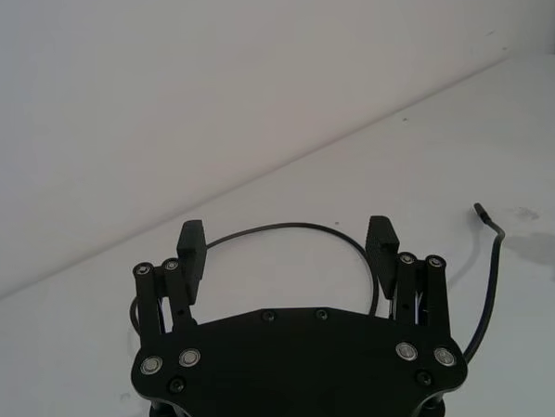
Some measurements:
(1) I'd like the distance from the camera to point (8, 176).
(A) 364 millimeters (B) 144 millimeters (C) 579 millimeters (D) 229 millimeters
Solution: (A) 364 millimeters
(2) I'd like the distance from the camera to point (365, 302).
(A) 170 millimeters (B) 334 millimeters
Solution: (B) 334 millimeters
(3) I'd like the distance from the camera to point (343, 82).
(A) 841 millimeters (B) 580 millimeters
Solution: (B) 580 millimeters
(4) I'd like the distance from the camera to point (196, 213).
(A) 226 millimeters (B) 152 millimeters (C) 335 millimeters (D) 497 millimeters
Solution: (D) 497 millimeters
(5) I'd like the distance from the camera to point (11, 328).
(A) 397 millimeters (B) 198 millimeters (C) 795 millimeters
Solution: (A) 397 millimeters
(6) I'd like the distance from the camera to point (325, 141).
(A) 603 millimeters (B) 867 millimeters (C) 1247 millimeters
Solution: (A) 603 millimeters
